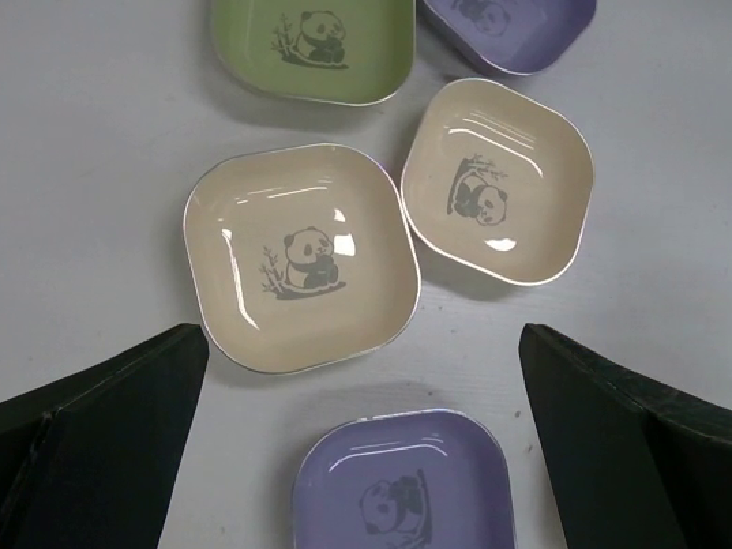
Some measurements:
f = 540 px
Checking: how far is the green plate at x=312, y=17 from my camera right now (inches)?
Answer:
16.1 in
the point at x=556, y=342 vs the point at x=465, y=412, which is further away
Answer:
the point at x=465, y=412
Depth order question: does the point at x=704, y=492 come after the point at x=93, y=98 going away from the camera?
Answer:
no
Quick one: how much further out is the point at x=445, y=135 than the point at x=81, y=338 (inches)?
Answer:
3.2 in
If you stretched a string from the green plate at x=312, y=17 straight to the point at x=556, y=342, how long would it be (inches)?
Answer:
14.4 in
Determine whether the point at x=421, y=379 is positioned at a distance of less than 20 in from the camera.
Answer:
yes
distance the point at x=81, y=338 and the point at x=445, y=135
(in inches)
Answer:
11.6 in
